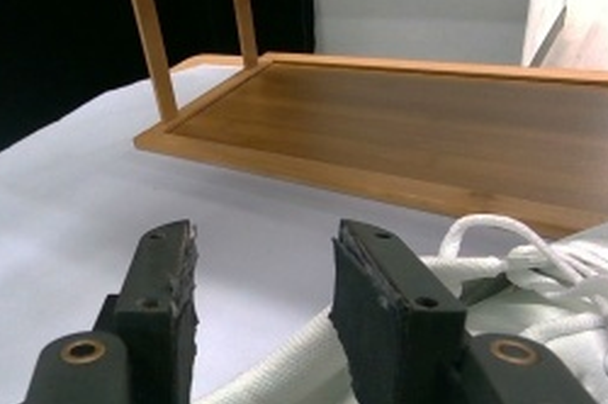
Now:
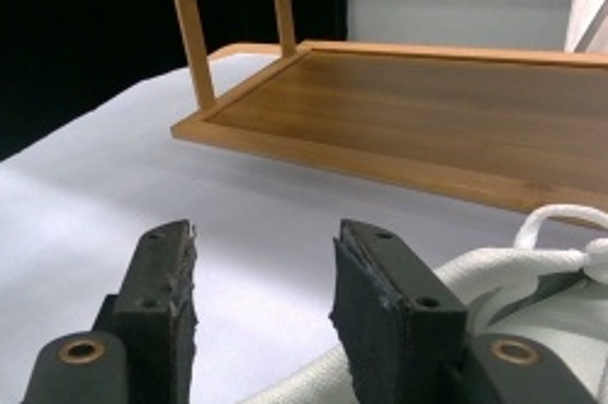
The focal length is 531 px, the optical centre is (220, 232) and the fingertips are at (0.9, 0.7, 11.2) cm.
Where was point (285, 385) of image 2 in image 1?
[224, 391]
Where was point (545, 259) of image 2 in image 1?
[464, 266]
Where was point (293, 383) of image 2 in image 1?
[231, 389]
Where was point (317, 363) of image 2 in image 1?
[254, 370]
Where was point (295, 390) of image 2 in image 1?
[233, 396]
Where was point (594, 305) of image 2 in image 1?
[516, 308]
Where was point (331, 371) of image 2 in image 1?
[269, 376]
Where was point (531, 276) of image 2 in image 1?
[455, 282]
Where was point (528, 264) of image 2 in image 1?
[450, 270]
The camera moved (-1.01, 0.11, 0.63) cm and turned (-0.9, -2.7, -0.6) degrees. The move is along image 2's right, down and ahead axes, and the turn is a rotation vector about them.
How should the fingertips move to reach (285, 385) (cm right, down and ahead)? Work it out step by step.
Same point in image 1: (224, 391)
Lens distortion: small
Corrected for the turn = (224, 391) rotated by (0.9, 2.7, 0.6) degrees = (247, 382)
Parallax in x = 247 - 285 = -38 px
Pixels from centre = 247 - 220 = 27 px
Depth = (focal length * move right - pixels from centre * move ahead) / parallax = (531 * (-1.01) - 27 * 0.63) / (-38) = (-536.31 - 17.01) / (-38) = -553.32 / (-38) = 14.6 cm
Right of the camera = (x - centre x) * depth / focal length = (285 - 220) * 14.6 / 531 = 1.8 cm
Down from the camera = (y - centre y) * depth / focal length = (385 - 232) * 14.6 / 531 = 4.2 cm
Offset = (right, down, depth) - fingertips = (1.8, 4.2, 14.6) - (0.9, 0.7, 11.2) = (0.9, 3.5, 3.4) cm
Would the fingertips close on that exact spot? no
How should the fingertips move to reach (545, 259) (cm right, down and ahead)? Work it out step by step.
Same point in image 1: (464, 266)
Lens distortion: small
Corrected for the turn = (464, 266) rotated by (0.9, 2.7, 0.6) degrees = (494, 261)
Parallax in x = 494 - 545 = -51 px
Pixels from centre = 494 - 220 = 274 px
Depth = (focal length * move right - pixels from centre * move ahead) / parallax = (531 * (-1.01) - 274 * 0.63) / (-51) = (-536.31 - 172.62) / (-51) = -708.93 / (-51) = 13.9 cm
Right of the camera = (x - centre x) * depth / focal length = (545 - 220) * 13.9 / 531 = 8.5 cm
Down from the camera = (y - centre y) * depth / focal length = (259 - 232) * 13.9 / 531 = 0.7 cm
Offset = (right, down, depth) - fingertips = (8.5, 0.7, 13.9) - (0.9, 0.7, 11.2) = (7.6, 0.0, 2.7) cm
Would the fingertips close on that exact spot? no
